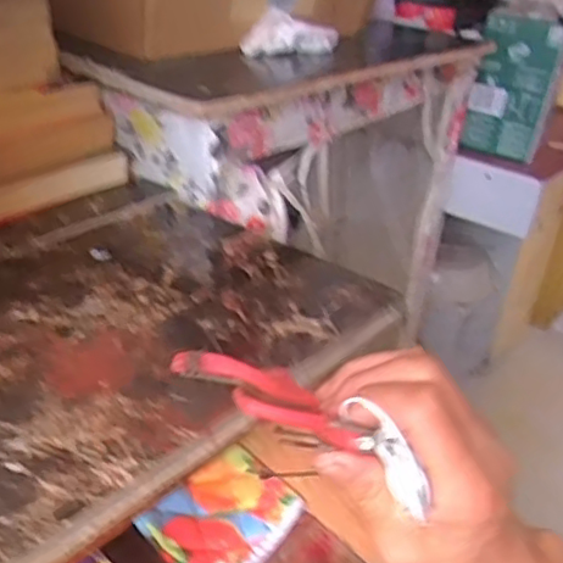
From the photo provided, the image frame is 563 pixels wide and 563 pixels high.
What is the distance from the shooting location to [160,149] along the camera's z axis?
710 mm

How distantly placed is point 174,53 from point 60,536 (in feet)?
1.747

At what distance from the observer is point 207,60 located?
2.517ft

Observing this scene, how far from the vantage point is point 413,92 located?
0.968 metres

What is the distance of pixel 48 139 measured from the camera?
2.197 feet

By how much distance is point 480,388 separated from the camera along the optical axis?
186.0 centimetres

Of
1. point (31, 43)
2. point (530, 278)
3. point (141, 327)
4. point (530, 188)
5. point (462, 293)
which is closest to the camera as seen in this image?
point (141, 327)

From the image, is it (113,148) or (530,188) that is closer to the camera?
(113,148)

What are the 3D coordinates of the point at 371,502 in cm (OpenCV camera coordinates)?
(3.8, 9.3, 29.9)

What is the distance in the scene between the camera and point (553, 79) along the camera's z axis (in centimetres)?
115.7

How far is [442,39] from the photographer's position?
1.130 meters

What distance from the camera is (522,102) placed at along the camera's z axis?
3.912ft

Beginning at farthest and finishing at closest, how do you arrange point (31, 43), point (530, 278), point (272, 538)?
point (530, 278) > point (31, 43) > point (272, 538)

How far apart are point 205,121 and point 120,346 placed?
26.0cm

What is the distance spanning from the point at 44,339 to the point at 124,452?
128mm

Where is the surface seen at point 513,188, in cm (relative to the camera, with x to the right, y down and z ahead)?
(36.5, -14.6, 114.5)

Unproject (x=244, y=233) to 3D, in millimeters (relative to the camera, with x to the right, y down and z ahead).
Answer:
(-34, -43, 640)

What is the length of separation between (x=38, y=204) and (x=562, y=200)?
147.8 centimetres

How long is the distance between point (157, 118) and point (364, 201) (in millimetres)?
369

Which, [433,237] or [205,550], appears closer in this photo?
[205,550]

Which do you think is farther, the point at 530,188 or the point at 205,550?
the point at 530,188

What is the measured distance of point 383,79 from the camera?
0.881 metres

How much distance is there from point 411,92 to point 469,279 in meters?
0.856
